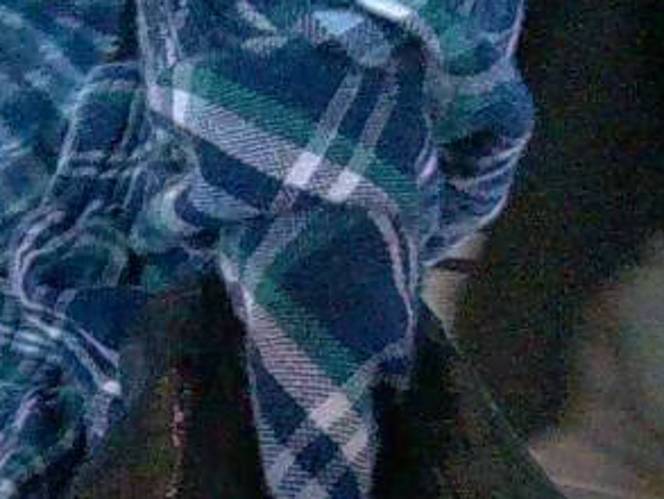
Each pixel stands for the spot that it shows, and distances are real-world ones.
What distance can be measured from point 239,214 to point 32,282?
50 millimetres

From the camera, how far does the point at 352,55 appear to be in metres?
0.073

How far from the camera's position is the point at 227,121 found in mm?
71

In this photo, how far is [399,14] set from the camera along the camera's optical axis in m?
0.073

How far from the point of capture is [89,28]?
13.5cm

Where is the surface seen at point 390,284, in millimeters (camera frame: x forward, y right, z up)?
(68, 4, -3)

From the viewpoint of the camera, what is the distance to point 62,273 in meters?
0.111

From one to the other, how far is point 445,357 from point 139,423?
0.94 inches

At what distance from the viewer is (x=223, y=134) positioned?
0.234ft

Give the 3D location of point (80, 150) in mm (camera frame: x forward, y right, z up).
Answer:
(124, -35, 14)

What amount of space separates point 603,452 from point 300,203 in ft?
3.029

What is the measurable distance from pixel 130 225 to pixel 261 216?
4.0cm

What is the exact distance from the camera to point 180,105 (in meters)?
0.072

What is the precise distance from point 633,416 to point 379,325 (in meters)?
0.958

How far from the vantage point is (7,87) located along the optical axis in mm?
142

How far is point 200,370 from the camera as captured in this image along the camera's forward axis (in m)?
0.065

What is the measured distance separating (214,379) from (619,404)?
0.968 meters

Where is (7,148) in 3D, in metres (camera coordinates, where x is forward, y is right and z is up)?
(0.141, -0.051, 0.016)
